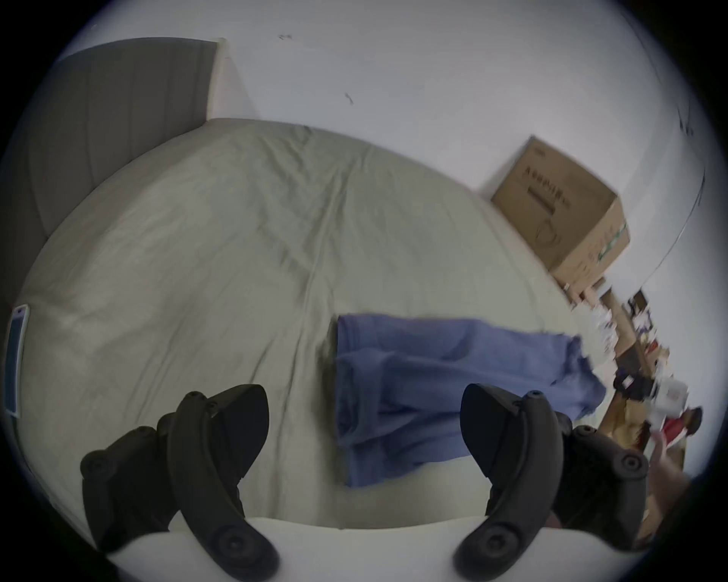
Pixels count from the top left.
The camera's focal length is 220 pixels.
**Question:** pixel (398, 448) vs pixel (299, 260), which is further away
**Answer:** pixel (299, 260)

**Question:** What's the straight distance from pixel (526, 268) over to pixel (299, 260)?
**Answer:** 0.68 m

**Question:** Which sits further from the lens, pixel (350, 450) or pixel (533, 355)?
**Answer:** pixel (533, 355)

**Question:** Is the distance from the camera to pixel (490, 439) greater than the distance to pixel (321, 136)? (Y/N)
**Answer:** N

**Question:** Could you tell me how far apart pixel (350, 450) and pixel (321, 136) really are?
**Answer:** 0.83 m

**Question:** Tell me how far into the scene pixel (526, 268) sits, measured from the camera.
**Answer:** 0.57 m

